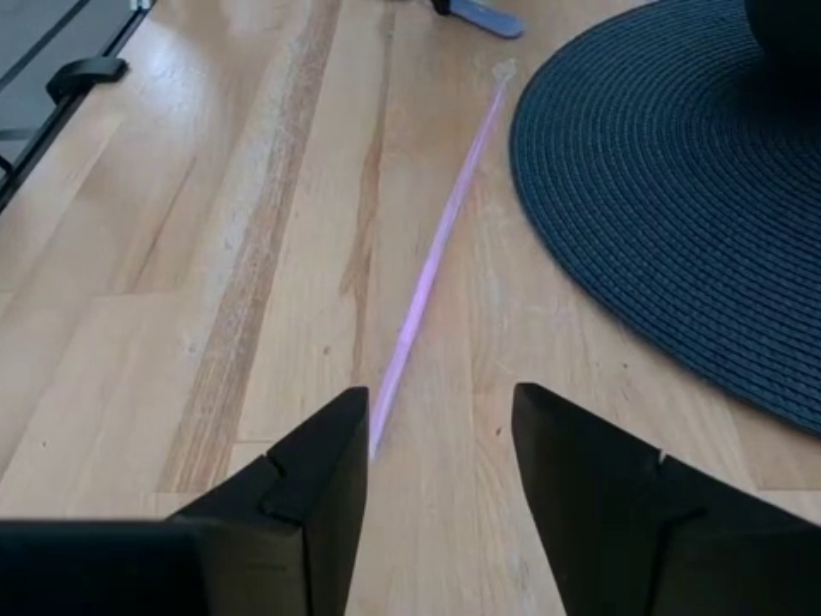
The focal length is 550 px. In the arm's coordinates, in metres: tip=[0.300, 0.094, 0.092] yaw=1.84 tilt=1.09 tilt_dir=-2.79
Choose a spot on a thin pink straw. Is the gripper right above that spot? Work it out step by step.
Thin pink straw: at (464, 180)
Spot straight below the gripper: (461, 562)
Offset right in the image ≈ 0.020 m
Offset up in the image ≈ 0.195 m
Image right, in the arm's axes = (cos(yaw), sin(yaw)) = (cos(1.84), sin(1.84)) = (-0.266, 0.964)
Image up, in the arm's axes = (-sin(yaw), cos(yaw)) = (-0.964, -0.266)
Move = offset right · image right + offset up · image up = 0.020 · (-0.266, 0.964) + 0.195 · (-0.964, -0.266) = (-0.193, -0.033) m
New position = tip + move = (0.300, 0.094) + (-0.193, -0.033) = (0.107, 0.061) m
Distance to move = √((-0.193)² + (-0.033)²) = 0.196 m
Lined up (within 0.02 m)? 0.196 ≥ 0.02, so no
